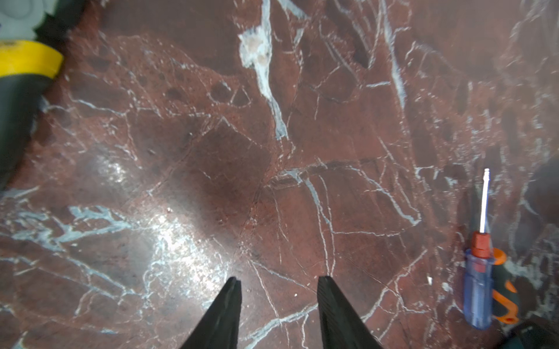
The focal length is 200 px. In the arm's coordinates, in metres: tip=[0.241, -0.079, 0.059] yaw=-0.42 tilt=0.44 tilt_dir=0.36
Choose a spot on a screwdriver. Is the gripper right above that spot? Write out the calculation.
Screwdriver: at (478, 281)
Going straight down, the gripper lands at: (258, 237)
Offset right in the image: about 0.216 m
Offset up in the image: about -0.066 m
Image right, in the arm's axes = (cos(yaw), sin(yaw)) = (cos(-0.42), sin(-0.42)) = (0.913, -0.408)
Image up, in the arm's axes = (-sin(yaw), cos(yaw)) = (0.408, 0.913)
Move = offset right * image right + offset up * image up = 0.216 * (0.913, -0.408) + (-0.066) * (0.408, 0.913) = (0.170, -0.148) m
Goal = tip + move = (0.241, -0.079) + (0.170, -0.148) = (0.411, -0.227) m
Distance to move = sqrt(0.170^2 + (-0.148)^2) = 0.225 m
Lined up (within 0.02 m)? 0.225 >= 0.02, so no
